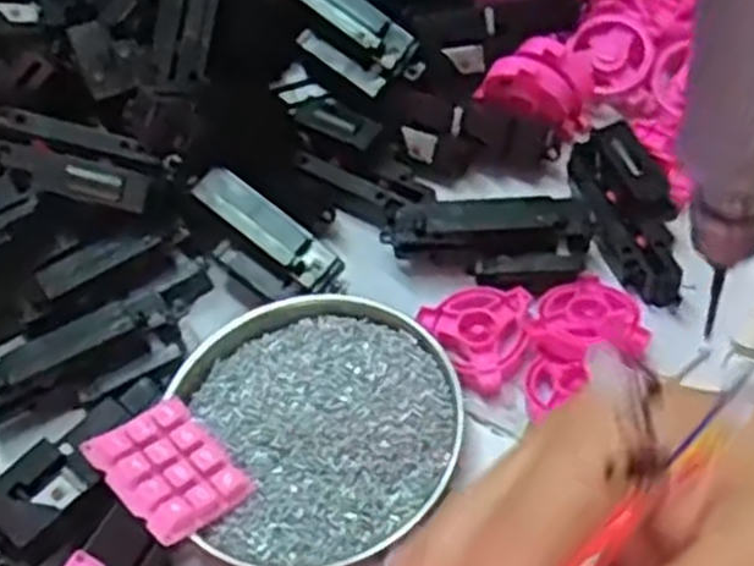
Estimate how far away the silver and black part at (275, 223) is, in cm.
45.4
